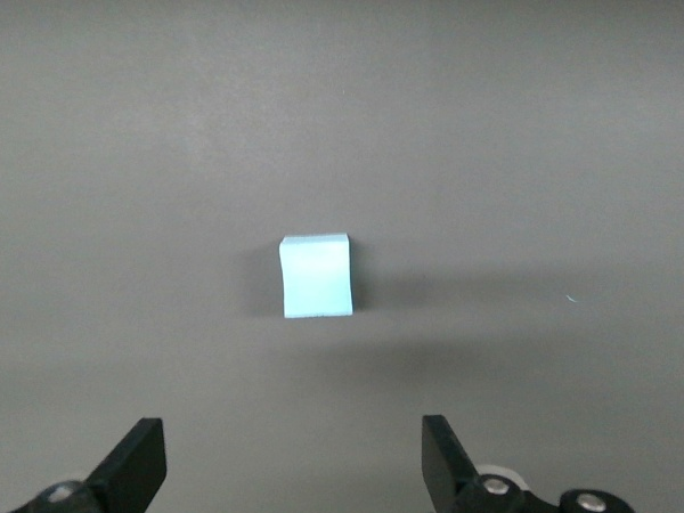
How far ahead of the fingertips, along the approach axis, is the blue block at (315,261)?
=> 19.6 cm
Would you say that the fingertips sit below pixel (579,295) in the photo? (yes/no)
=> yes
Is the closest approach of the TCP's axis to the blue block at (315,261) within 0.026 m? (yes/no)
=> no
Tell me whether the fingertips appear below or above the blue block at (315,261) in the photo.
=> below
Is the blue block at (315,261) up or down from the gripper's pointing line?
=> up
